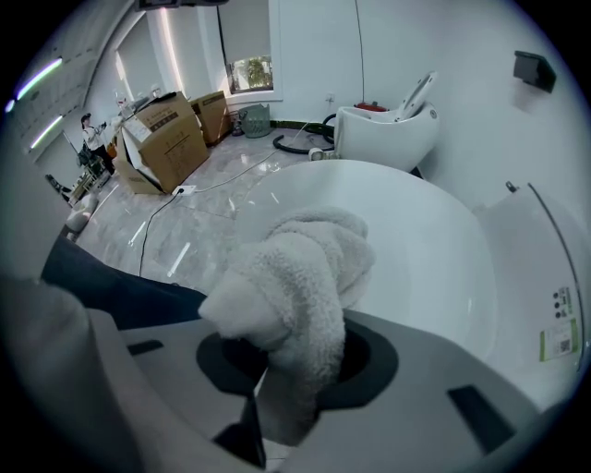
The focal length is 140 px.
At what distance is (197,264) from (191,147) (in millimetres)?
1026

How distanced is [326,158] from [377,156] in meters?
0.348

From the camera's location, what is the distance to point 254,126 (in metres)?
1.193

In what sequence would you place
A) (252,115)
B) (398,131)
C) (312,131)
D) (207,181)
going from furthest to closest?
(312,131)
(252,115)
(207,181)
(398,131)

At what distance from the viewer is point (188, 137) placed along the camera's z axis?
80.9 cm

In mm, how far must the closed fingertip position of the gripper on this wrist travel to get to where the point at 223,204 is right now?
863

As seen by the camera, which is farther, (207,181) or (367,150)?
(207,181)

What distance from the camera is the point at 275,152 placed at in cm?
110.3

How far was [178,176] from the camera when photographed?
34.53 inches

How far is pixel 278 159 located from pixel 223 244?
31.85 inches

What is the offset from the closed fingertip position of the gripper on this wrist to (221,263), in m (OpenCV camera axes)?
(-0.356, 0.069, 0.496)

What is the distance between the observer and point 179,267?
58.7cm

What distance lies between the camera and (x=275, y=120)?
137.2 cm

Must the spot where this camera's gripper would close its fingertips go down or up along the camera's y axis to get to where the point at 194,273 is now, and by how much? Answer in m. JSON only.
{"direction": "down", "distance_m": 0.121}

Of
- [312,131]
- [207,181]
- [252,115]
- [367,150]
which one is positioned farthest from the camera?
[312,131]

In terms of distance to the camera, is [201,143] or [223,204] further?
[201,143]

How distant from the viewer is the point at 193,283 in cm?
55.1

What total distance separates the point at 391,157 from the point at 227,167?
1202 mm

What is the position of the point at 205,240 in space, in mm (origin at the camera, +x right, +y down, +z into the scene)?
(-496, 14, 664)

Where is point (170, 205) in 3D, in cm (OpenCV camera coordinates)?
(-95.7, -24.3, 81.3)

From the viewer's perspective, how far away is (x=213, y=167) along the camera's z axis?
102.4cm

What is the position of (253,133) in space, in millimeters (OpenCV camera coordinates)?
(-483, -1125, 1257)

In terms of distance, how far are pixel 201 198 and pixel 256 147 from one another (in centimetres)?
74.1

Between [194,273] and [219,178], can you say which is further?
[219,178]

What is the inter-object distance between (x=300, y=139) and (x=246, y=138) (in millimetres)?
630

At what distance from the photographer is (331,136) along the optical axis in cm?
120.9

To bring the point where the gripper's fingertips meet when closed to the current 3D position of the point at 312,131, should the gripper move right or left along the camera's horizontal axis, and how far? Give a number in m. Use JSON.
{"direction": "right", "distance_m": 0.157}
